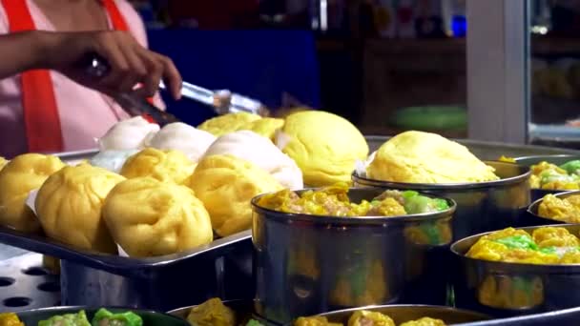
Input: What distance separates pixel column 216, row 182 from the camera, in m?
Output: 1.16 metres
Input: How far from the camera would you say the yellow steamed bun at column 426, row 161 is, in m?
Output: 1.15 metres
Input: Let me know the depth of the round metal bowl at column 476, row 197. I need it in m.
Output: 1.10 metres
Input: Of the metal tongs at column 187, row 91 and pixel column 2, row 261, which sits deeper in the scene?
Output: the metal tongs at column 187, row 91
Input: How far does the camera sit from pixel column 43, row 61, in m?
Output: 1.77 metres
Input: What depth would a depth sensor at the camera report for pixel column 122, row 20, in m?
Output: 2.15 metres
